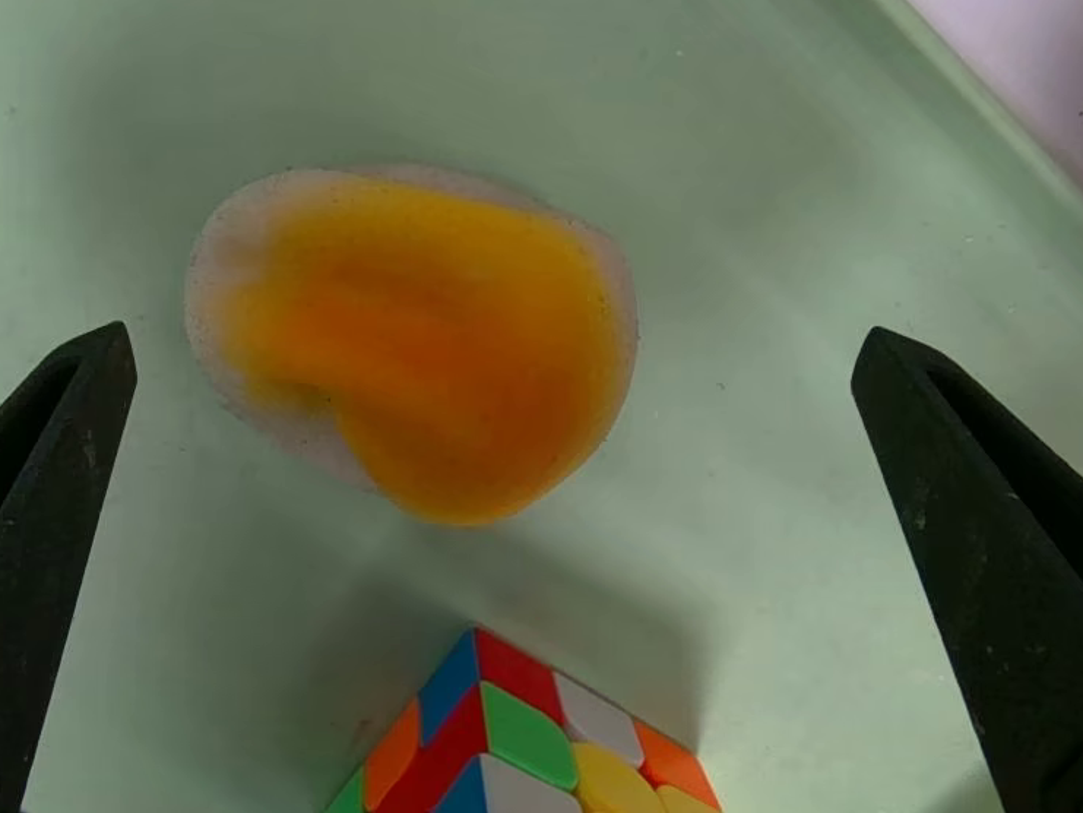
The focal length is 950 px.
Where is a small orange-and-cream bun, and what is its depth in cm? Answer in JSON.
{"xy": [417, 331], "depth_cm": 11.9}
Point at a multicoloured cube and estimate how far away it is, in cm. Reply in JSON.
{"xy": [521, 799], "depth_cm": 13.7}
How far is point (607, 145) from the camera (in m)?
0.153
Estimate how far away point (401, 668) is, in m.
0.181
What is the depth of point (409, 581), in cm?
17.6
